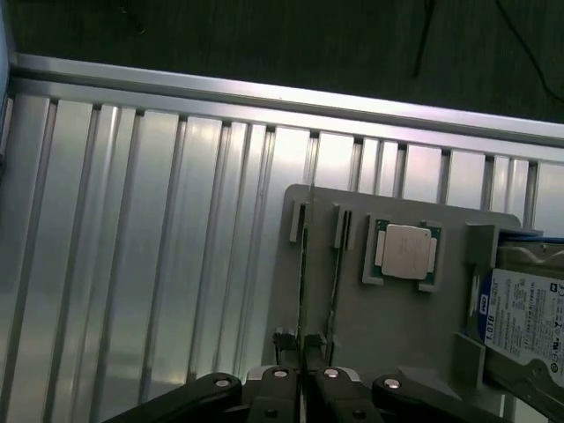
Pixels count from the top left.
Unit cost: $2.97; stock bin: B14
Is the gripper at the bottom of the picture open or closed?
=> The gripper is nearly closed, with only a narrow gap between its fingers.
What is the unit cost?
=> The unit cost is $2.97.
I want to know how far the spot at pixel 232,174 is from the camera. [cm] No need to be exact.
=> 31 cm
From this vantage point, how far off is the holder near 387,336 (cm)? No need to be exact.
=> 29 cm
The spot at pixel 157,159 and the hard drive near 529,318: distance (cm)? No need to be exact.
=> 31 cm
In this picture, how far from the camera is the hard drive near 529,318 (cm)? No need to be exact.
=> 22 cm
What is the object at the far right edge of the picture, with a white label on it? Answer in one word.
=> Drive
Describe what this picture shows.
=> A black gripper reaches over a grey plate holding computer parts, which sits on a ribbed silver metal surface.
